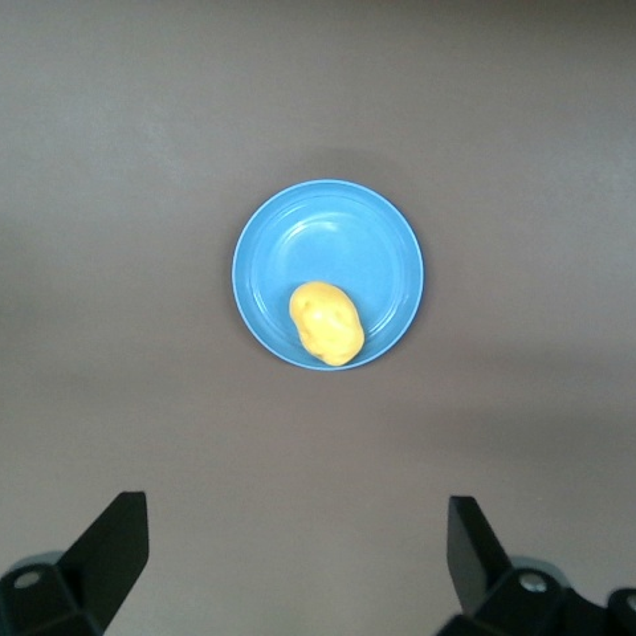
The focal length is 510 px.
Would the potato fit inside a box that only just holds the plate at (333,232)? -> yes
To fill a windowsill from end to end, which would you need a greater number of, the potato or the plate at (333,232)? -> the potato
